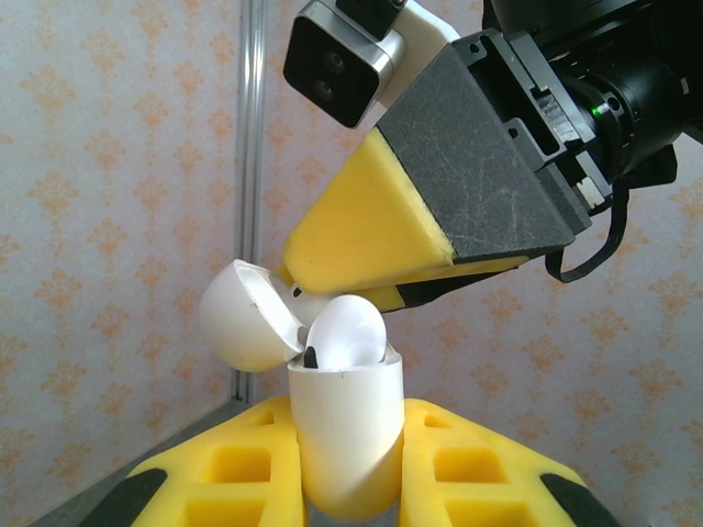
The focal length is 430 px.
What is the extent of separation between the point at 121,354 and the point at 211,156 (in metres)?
0.356

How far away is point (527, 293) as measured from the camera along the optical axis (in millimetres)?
646

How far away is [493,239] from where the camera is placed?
0.097 meters

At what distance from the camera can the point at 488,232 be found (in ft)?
0.319

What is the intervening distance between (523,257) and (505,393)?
2.117 feet

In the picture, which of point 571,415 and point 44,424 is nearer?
point 44,424

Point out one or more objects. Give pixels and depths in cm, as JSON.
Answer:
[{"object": "case", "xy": [343, 440], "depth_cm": 7.1}]

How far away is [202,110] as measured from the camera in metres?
0.719

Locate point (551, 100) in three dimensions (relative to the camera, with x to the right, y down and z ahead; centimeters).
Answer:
(5.8, -4.6, 12.0)

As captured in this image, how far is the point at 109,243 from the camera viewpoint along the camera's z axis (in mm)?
608

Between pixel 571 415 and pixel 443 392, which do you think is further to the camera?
pixel 443 392

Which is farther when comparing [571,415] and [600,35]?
[571,415]

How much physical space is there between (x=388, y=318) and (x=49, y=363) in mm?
501

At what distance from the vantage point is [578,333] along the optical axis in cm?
62.2

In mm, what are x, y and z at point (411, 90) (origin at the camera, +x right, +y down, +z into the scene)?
(15, -40, 99)

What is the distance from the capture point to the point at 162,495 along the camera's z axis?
63 mm

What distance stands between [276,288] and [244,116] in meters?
0.755

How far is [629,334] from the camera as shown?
0.593 metres
